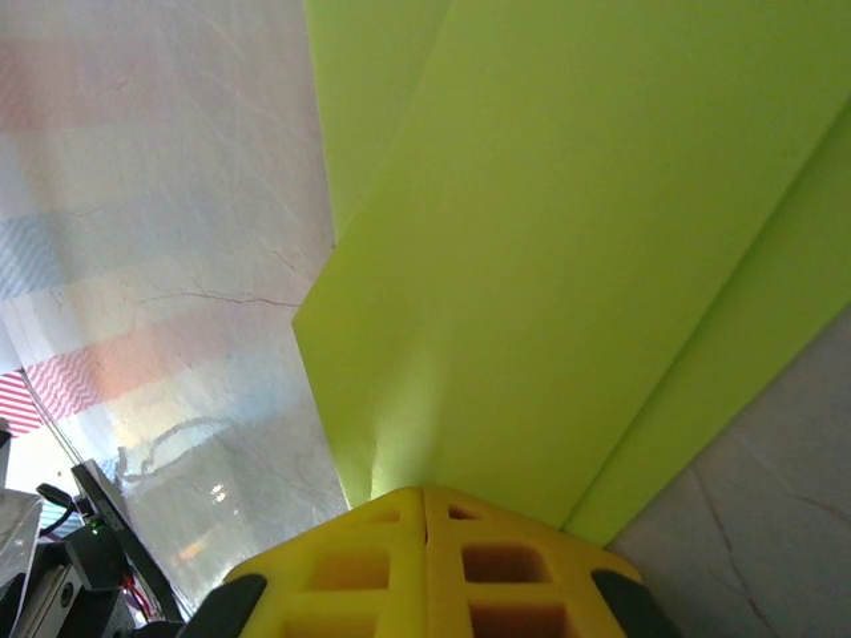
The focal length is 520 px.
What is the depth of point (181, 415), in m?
0.19
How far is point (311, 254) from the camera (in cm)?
9.3
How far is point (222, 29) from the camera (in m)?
0.09
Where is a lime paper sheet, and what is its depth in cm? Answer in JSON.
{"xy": [592, 158], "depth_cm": 5.2}
